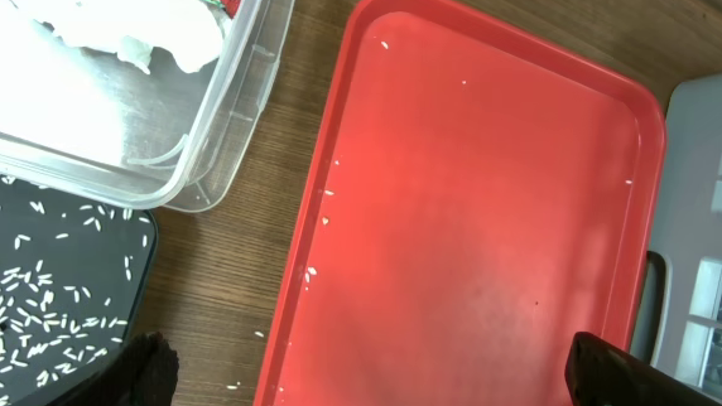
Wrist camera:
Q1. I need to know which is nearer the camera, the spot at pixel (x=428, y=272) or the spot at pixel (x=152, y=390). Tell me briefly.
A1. Should be the spot at pixel (x=152, y=390).

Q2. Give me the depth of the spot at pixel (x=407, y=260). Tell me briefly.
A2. Close to 30.2 centimeters.

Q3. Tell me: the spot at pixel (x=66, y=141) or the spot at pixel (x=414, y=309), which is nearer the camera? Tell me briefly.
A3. Looks like the spot at pixel (x=66, y=141).

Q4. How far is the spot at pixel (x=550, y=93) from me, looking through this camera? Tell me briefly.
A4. 33.7 centimeters or so.

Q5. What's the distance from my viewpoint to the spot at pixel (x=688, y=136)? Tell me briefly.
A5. Around 34.9 centimeters.

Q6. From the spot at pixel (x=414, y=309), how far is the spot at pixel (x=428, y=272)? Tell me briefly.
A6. 2.9 centimeters

